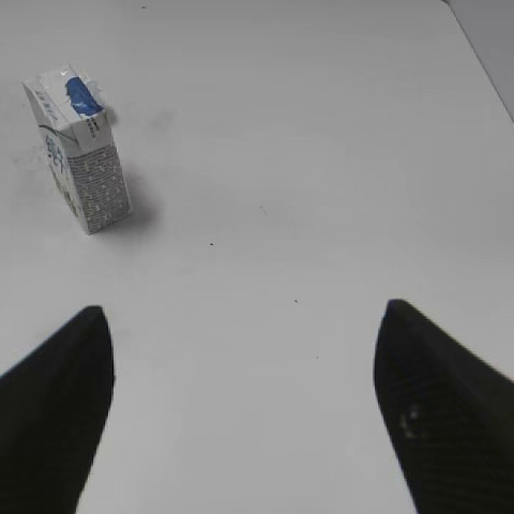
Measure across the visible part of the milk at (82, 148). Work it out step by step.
True size ≈ 11.5 cm
Edges: (57, 71), (107, 226)
Size in pixels = √((107 - 57)² + (226 - 71)²) = 163 px
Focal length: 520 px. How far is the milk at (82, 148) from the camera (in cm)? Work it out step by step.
Depth = focal length × true size / size in pixels = 520 × 11.5 / 163 = 36.7 cm
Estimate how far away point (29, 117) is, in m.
0.486
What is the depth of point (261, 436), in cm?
31.1
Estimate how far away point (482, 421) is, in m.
0.074
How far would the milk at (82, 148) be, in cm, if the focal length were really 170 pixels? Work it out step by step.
Depth = focal length × true size / size in pixels = 170 × 11.5 / 163 = 12.0 cm
